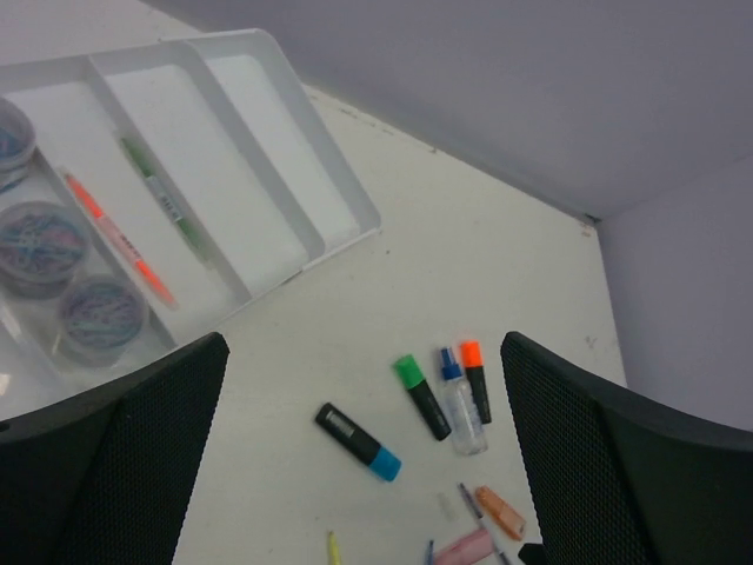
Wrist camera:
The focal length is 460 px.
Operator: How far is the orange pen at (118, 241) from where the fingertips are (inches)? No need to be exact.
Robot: Around 13 inches
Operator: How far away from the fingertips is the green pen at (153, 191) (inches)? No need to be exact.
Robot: Around 15 inches
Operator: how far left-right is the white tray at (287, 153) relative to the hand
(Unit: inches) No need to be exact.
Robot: 4 inches left
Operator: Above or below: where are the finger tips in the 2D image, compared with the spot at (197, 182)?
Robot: Below
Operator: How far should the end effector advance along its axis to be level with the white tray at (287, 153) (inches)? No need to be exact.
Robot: Around 15 inches
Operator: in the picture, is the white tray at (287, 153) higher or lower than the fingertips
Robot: Higher
